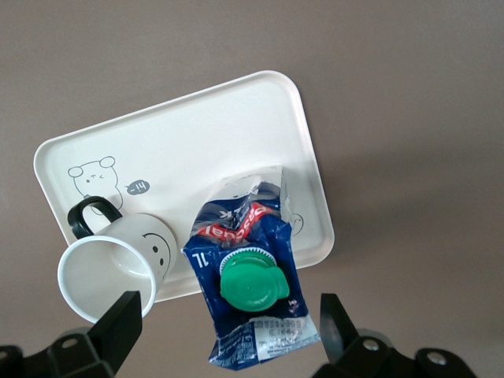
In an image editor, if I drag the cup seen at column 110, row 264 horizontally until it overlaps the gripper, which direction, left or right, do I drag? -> right
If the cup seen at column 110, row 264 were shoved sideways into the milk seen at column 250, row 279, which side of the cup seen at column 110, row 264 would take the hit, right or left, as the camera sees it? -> right
